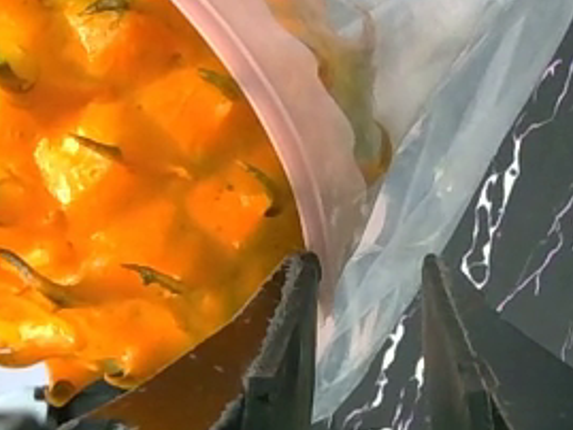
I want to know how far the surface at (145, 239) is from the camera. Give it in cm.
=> 15.2 cm
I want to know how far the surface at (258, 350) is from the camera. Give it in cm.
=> 10.1 cm
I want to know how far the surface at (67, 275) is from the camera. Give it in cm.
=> 15.7 cm
